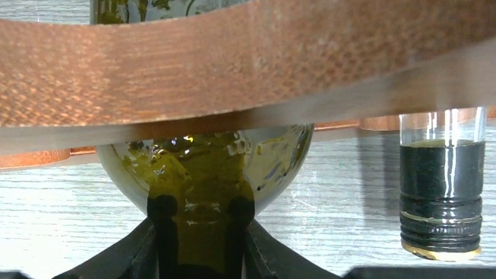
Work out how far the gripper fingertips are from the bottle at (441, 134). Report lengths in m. 0.102 metres
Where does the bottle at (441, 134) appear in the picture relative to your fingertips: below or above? above
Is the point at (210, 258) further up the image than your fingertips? no
